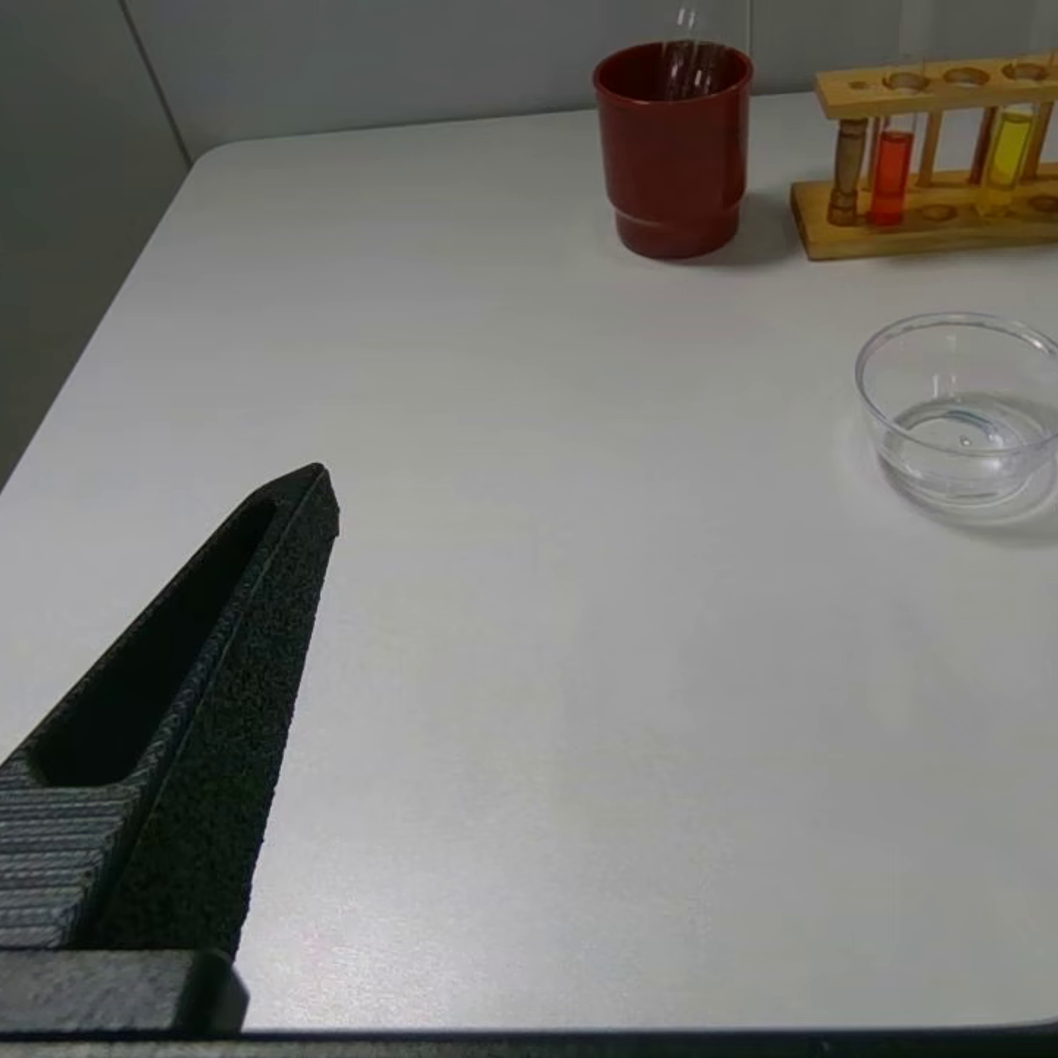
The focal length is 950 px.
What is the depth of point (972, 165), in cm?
51.5
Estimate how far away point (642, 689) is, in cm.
33.0
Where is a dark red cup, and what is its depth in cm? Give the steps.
Position in the image: (675, 147)
Opposite edges: (603, 150), (744, 150)
Size in the image = 744 - 603 = 141 px
Actual size ~ 7.2 cm
Distance from the camera = focal length * actual size / size in the image = 950 * 7.2 / 141 = 48.5 cm
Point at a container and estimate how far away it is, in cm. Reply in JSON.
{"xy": [974, 409], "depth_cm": 41.4}
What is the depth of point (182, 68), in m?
0.646
